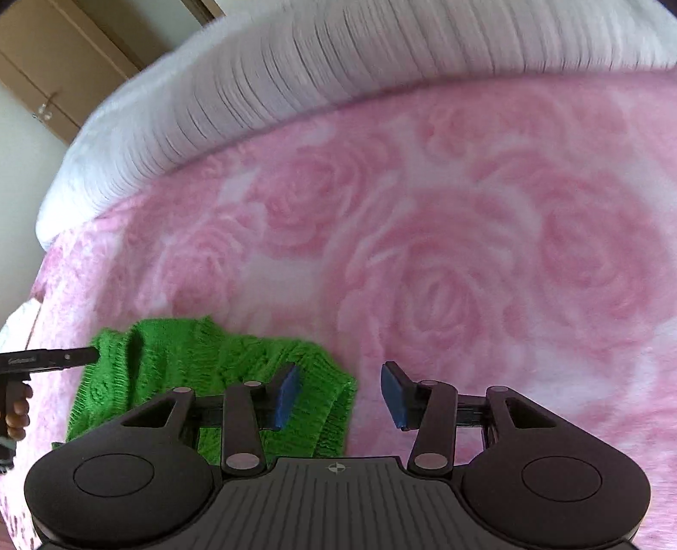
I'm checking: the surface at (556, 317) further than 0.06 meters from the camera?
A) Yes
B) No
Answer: A
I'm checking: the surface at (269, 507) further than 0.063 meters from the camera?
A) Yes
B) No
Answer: B
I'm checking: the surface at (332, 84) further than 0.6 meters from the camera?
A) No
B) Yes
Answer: A
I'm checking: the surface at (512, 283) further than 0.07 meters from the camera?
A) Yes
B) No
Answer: A
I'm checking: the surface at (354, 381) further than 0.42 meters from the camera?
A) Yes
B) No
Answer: B
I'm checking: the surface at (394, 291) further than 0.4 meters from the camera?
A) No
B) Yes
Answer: A
